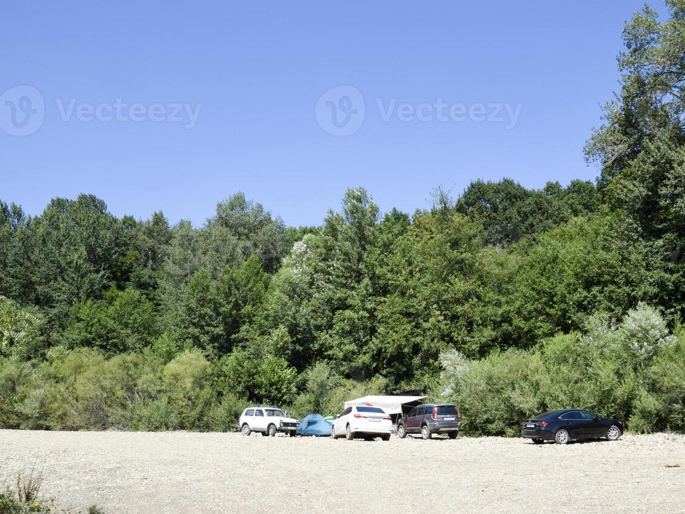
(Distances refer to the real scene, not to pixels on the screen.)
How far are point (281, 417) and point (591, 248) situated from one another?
25.4m

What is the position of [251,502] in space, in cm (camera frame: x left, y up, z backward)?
(210, -565, -1570)

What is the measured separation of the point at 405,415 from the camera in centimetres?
3691

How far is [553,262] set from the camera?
170ft

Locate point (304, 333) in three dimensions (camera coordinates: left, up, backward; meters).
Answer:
(3.31, -6.82, -60.32)

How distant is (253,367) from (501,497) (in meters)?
42.1

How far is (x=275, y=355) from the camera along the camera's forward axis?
57987mm

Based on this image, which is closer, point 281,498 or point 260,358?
point 281,498

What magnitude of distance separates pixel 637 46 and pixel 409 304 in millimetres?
24206

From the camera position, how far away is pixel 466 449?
26686 millimetres

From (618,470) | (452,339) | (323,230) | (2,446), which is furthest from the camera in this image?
(323,230)

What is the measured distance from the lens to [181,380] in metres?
54.8

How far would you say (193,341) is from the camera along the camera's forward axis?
216 ft

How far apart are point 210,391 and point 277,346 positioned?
22.7ft

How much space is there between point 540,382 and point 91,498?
2336 centimetres

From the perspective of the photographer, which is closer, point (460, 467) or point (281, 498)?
point (281, 498)

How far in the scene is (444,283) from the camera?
53003 mm

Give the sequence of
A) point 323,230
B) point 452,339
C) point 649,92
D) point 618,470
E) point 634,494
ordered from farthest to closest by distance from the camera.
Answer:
point 323,230
point 452,339
point 649,92
point 618,470
point 634,494

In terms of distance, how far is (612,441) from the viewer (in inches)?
1054

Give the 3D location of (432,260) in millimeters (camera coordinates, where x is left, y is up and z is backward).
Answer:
(-7189, -318, -54145)

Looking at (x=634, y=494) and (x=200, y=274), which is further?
(x=200, y=274)

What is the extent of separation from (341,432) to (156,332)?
4689 centimetres

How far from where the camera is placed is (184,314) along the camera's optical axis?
6743cm
